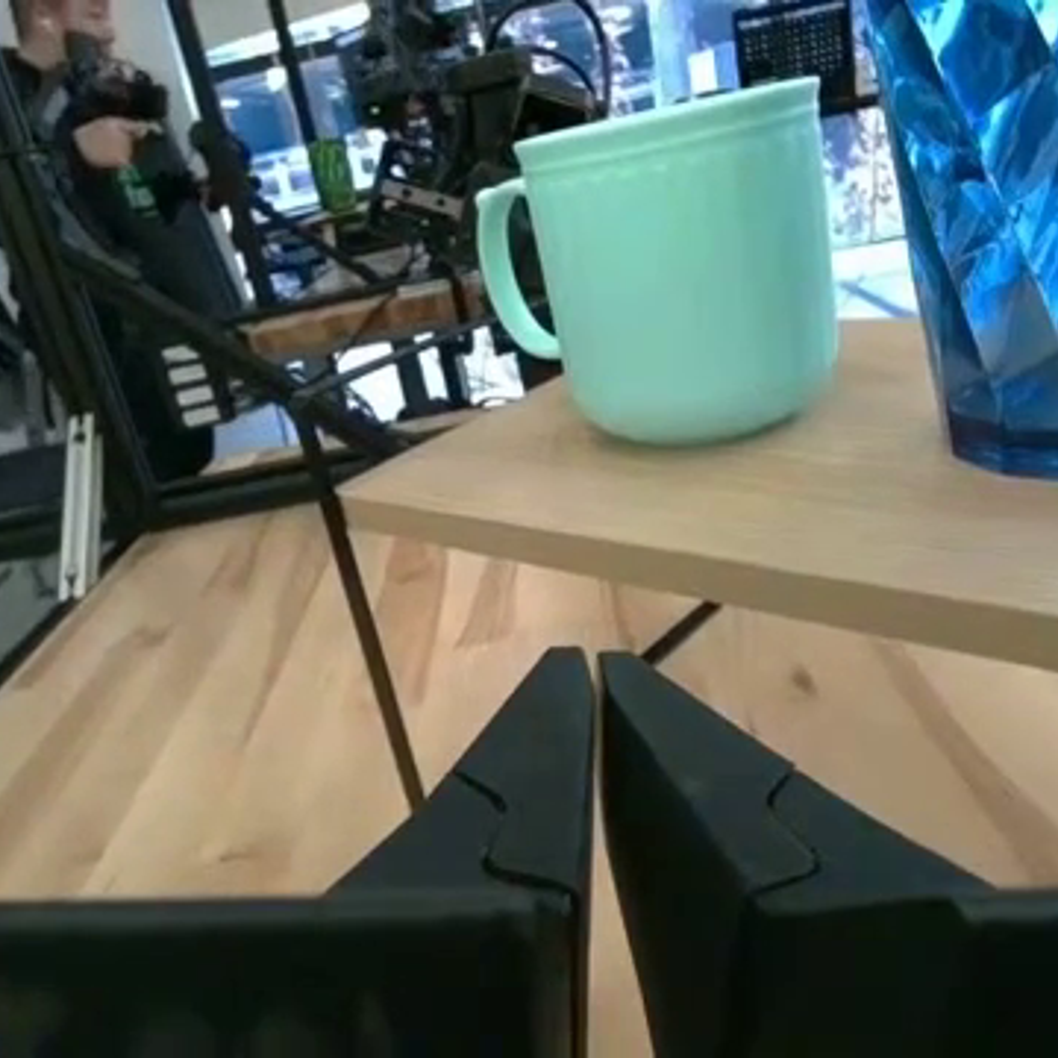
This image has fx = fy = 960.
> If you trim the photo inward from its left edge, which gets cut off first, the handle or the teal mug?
the handle
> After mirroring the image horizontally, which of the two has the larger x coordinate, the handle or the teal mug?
the handle
